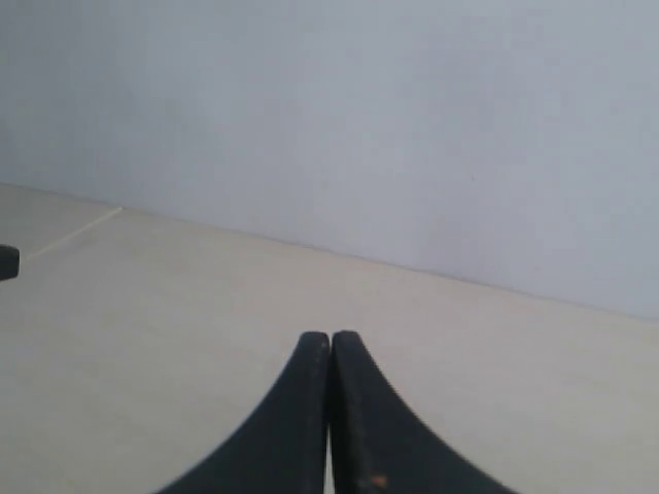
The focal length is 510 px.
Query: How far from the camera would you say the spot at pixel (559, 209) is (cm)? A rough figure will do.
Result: 61 cm
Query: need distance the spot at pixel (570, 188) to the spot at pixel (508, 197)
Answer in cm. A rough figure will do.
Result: 7 cm
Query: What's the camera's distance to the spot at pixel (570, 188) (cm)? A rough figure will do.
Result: 59 cm
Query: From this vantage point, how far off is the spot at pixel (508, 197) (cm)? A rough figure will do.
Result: 63 cm
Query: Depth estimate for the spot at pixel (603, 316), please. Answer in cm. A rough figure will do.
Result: 64 cm
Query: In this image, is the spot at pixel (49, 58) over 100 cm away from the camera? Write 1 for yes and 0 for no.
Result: 0
